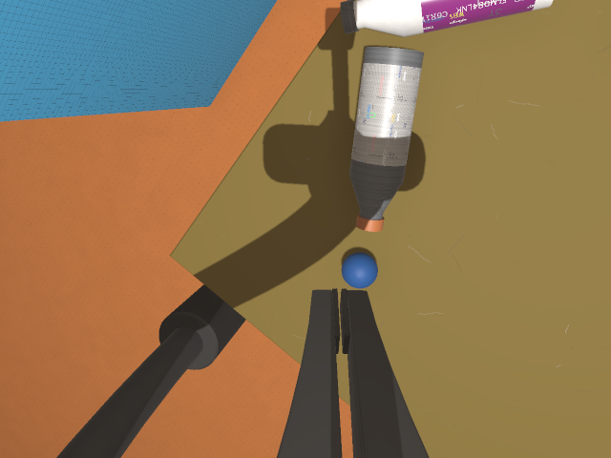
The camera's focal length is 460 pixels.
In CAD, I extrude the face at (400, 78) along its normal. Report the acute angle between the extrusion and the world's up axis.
23°

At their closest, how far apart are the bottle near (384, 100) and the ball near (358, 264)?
3.5 cm

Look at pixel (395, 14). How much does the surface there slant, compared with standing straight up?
57°

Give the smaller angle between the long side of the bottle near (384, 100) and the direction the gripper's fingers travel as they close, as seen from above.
85°

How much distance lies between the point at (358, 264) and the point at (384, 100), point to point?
18.3 cm

